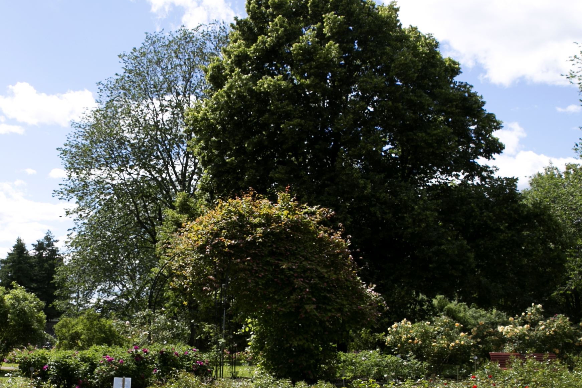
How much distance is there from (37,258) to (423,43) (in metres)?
37.1

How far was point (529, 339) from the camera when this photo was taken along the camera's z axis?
1716 cm

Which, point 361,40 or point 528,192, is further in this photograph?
point 528,192

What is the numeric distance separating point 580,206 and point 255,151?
32.9ft

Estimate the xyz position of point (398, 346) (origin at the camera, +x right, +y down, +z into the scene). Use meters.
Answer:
(2.34, 3.40, 16.12)

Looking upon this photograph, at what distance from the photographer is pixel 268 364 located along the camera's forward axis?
14.4 meters

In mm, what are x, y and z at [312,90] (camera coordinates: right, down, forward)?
(505, -2918, 21673)

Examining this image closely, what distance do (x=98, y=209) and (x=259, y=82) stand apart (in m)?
10.7

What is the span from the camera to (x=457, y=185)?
74.5 feet

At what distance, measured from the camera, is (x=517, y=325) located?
17583mm

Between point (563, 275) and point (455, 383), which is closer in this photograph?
point (455, 383)

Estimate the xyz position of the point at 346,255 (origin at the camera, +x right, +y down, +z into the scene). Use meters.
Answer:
(1.12, 1.34, 15.40)

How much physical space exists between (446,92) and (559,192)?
14178 mm

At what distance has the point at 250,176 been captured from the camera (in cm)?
2145

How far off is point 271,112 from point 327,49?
224cm

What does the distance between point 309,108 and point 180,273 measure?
27.0ft

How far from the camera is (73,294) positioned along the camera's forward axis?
28.7 meters

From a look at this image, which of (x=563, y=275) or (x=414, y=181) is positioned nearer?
(x=414, y=181)

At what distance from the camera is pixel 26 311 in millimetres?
17919

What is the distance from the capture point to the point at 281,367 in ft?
46.8

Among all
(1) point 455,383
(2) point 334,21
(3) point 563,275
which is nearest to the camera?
(1) point 455,383

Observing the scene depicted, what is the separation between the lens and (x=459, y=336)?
16075 mm

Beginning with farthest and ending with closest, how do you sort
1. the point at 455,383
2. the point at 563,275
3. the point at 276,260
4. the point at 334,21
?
the point at 563,275
the point at 334,21
the point at 276,260
the point at 455,383
